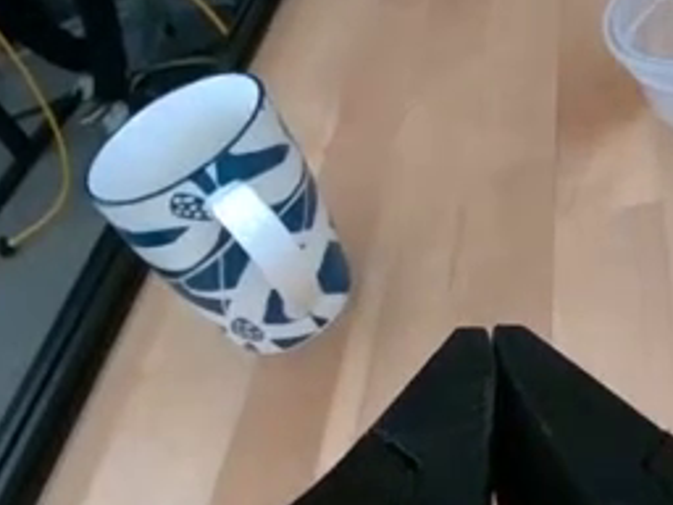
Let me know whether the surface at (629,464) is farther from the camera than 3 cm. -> Yes.
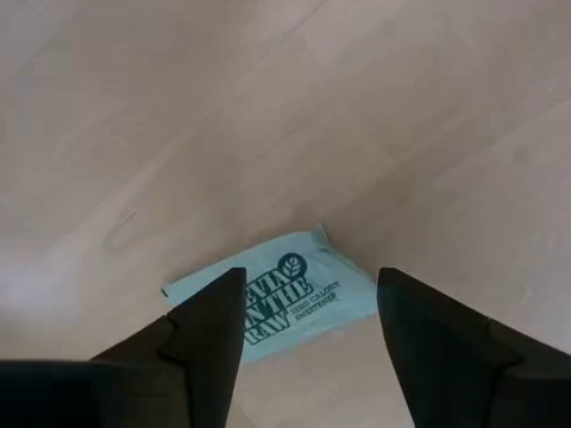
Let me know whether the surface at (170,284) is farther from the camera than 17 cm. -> No.
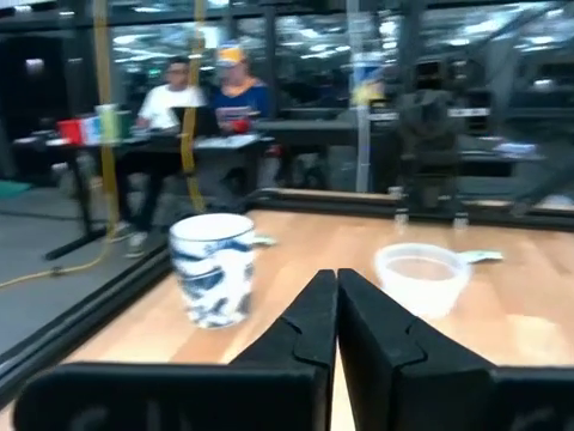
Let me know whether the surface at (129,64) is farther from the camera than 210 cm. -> Yes.
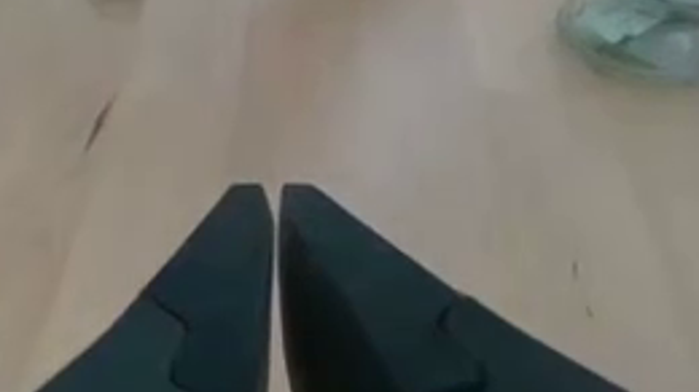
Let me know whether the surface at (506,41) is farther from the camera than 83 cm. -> No.
